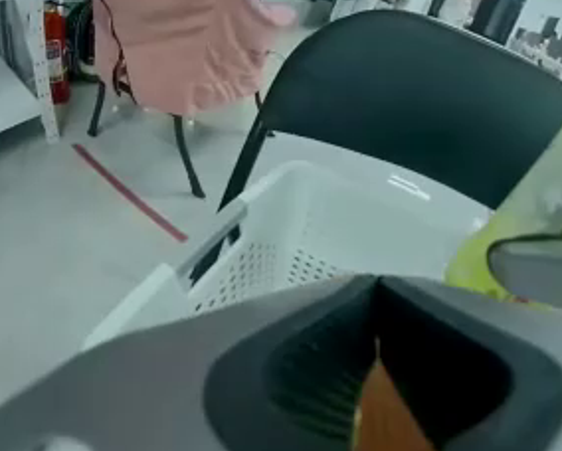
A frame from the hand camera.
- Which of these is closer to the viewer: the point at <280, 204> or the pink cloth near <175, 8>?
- Between the point at <280, 204> and the pink cloth near <175, 8>, the lens is nearest to the point at <280, 204>.
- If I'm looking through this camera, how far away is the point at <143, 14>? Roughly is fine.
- The estimated depth of the point at <143, 14> from the camera is 637 millimeters.
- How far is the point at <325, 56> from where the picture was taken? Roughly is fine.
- The camera sees the point at <325, 56> at a depth of 293 millimeters.
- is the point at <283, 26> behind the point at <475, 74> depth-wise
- Yes.
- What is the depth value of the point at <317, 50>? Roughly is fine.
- The distance from the camera to the point at <317, 50> is 294 millimeters.
